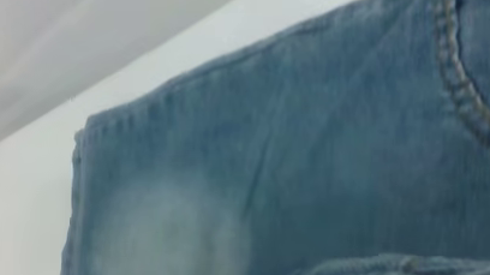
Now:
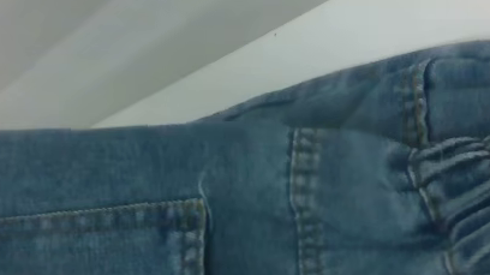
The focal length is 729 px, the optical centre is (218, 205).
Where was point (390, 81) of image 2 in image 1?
[424, 2]
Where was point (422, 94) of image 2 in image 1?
[453, 13]
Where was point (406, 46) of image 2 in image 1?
out of view
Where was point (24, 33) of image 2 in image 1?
out of view
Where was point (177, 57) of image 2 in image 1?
out of view
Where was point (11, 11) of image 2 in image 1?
out of view
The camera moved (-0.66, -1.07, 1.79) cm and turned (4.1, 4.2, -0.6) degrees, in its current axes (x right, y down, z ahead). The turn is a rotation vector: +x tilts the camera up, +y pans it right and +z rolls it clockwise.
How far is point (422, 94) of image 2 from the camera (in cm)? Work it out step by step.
Same point in image 1: (453, 13)
Lens distortion: small
Corrected for the turn = (453, 13) rotated by (-4.1, -4.2, 0.6) degrees = (394, 73)
Disparity in x = 394 - 422 = -28 px
Pixels from centre = 394 - 218 = 176 px
Depth = (focal length * move right - pixels from centre * move ahead) / disparity = (729 * (-0.66) - 176 * 1.79) / (-28) = (-481.14 - 315.04) / (-28) = -796.18 / (-28) = 28.4 cm
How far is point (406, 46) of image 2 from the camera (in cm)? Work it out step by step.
Same point in image 1: out of view, so can't triangulate
Depth ~ 34.1 cm
